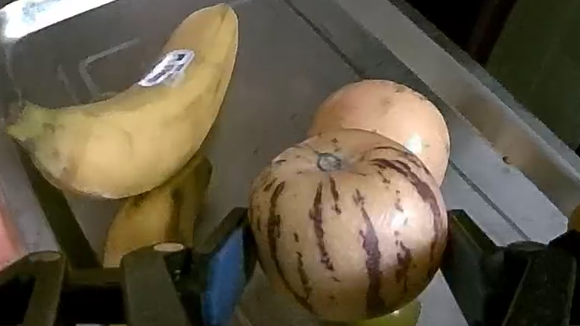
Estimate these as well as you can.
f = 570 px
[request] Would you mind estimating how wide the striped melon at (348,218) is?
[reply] 4.4 centimetres
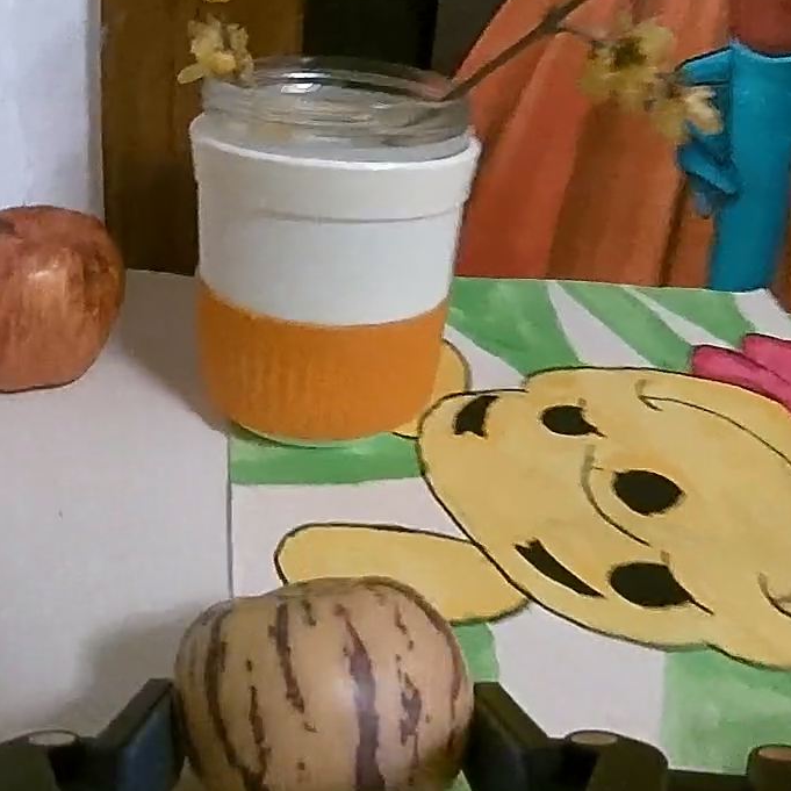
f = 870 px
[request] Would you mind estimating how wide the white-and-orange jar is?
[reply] 7.3 centimetres
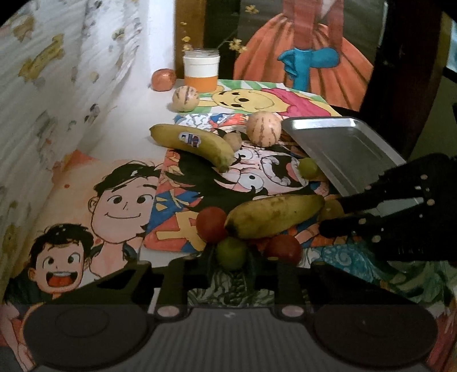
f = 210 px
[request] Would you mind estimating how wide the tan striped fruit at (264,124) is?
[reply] 4.9 centimetres
